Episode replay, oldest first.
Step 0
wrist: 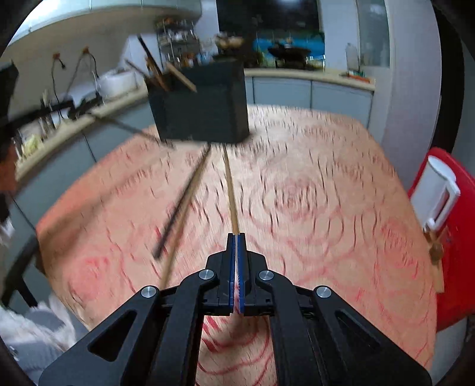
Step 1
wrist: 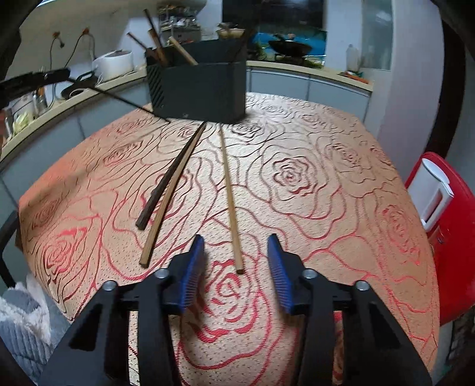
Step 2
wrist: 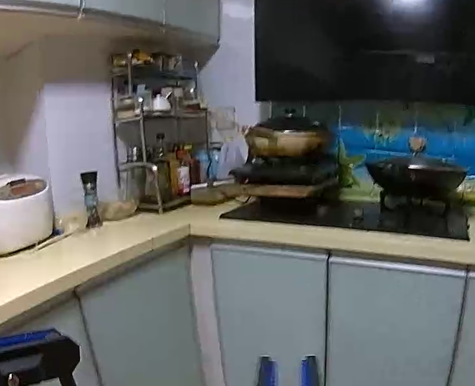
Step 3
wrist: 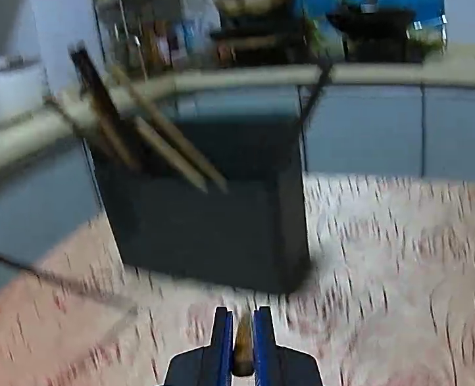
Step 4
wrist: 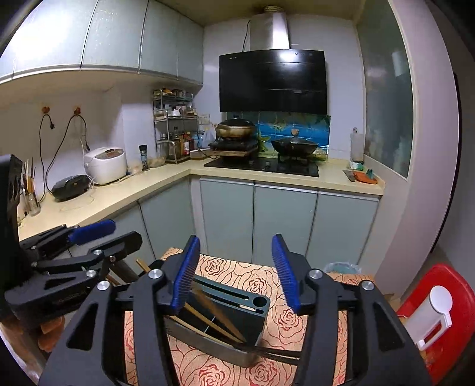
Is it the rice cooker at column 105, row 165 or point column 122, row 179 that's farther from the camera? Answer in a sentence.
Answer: Looking at the rice cooker at column 105, row 165 and point column 122, row 179, the one further back is point column 122, row 179.
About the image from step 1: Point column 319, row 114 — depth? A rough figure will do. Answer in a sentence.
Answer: The camera is separated from point column 319, row 114 by 39 cm.
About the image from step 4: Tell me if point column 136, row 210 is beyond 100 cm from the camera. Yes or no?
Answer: No.
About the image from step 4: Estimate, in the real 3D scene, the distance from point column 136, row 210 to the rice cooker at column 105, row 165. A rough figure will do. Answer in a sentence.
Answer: Taking depth into account, point column 136, row 210 and the rice cooker at column 105, row 165 are 37 cm apart.
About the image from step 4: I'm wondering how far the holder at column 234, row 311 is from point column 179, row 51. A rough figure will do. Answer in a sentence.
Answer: Measured point to point, point column 179, row 51 and the holder at column 234, row 311 are 162 cm apart.
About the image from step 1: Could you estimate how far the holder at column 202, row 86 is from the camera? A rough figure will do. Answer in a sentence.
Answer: The camera is separated from the holder at column 202, row 86 by 28 cm.
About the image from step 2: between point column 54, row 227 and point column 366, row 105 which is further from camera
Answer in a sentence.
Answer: In terms of distance to the camera, between point column 54, row 227 and point column 366, row 105 the larger belongs to point column 366, row 105.
